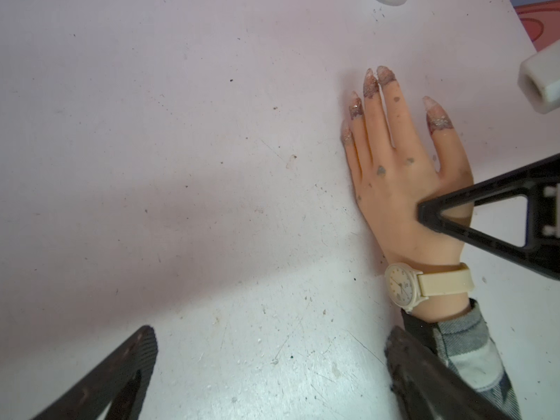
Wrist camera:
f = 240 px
1. At which pixel can you see a watch, and how far away, in millimeters?
(428,285), 185 mm
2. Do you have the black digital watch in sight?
No
